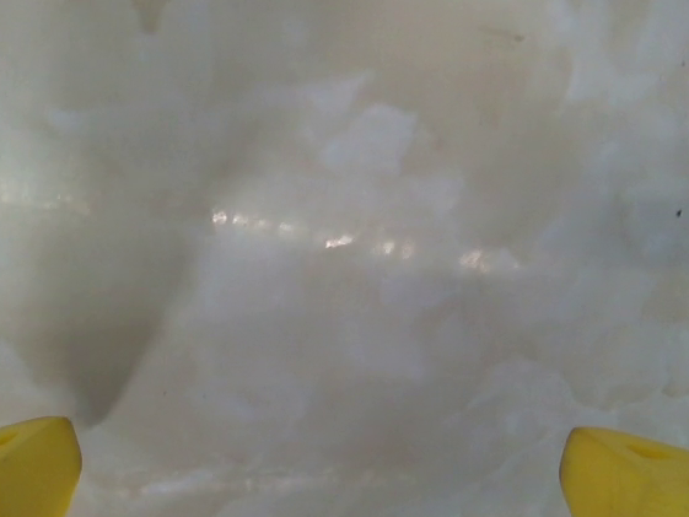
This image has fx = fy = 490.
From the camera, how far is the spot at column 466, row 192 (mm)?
Roughly 113mm from the viewpoint.
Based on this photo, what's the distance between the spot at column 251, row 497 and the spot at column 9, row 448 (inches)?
The distance is about 2.2in.
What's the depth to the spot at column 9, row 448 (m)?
The spot at column 9, row 448 sits about 0.073m away.
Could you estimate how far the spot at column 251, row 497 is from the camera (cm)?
Roughly 11.0cm from the viewpoint.
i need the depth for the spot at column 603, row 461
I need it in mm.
Estimated at 83mm.
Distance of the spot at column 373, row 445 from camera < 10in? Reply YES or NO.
YES
